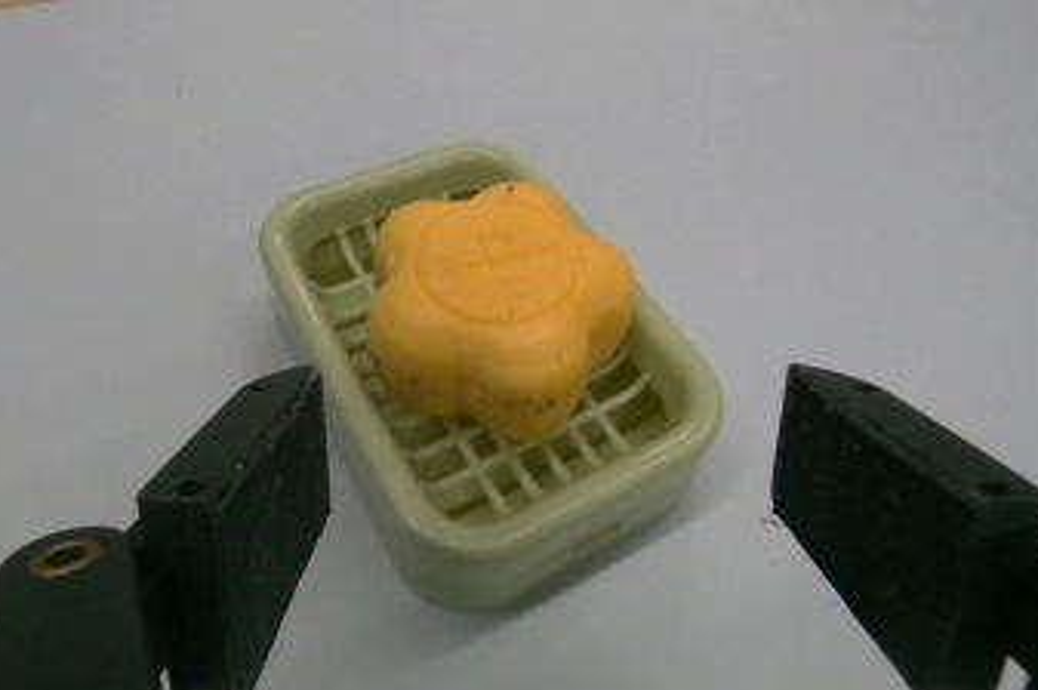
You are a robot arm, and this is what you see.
* **the orange flower-shaped soap at pixel (500, 303) to the pale green soap dish at pixel (506, 534) straight line:** 4.9cm
* **the orange flower-shaped soap at pixel (500, 303) grip opening:** 6.1cm
